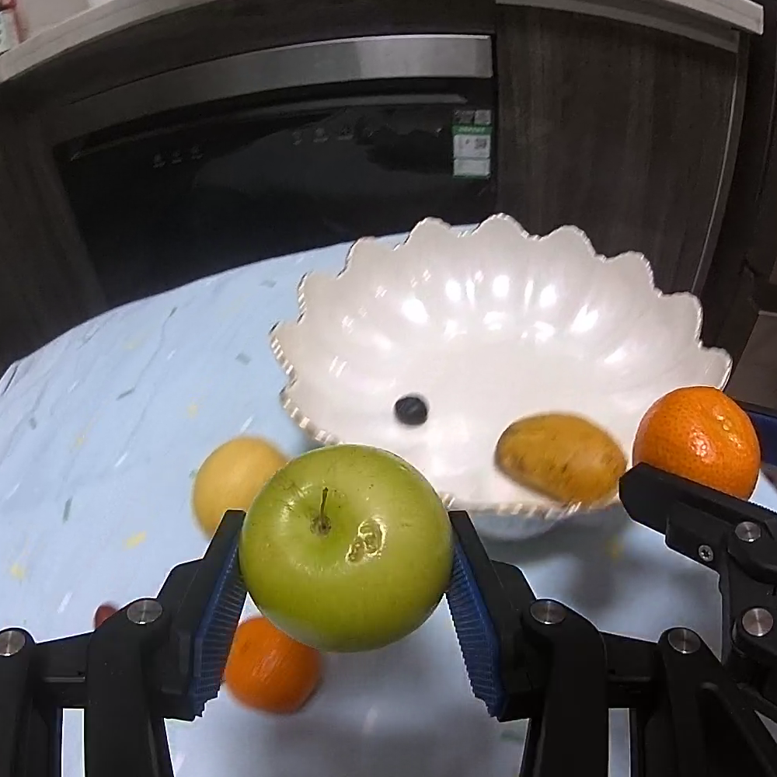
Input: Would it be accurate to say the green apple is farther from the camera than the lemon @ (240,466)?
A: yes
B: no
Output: B
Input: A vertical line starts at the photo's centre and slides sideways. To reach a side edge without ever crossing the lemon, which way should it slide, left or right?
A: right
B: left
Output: A
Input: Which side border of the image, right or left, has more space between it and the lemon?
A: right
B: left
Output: A
